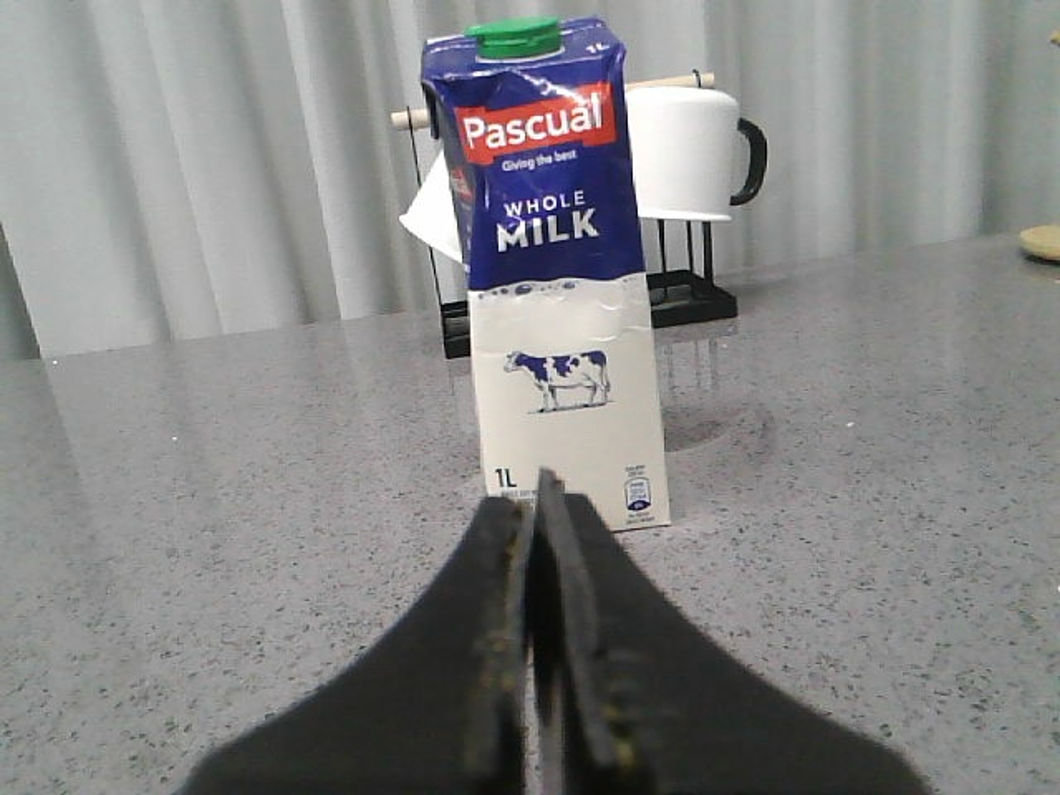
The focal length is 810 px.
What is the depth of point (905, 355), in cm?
50.6
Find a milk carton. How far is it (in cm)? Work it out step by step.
Position in the image: (555, 282)
Opposite edges: (468, 286), (642, 269)
Span in the image = sqrt((642 - 468)^2 + (286 - 269)^2) = 175 px
Actual span ≈ 6.5 cm
Depth = focal length * actual span / span in the image = 810 * 6.5 / 175 = 30.1 cm
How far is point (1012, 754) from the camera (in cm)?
21.4
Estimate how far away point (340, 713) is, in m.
0.064
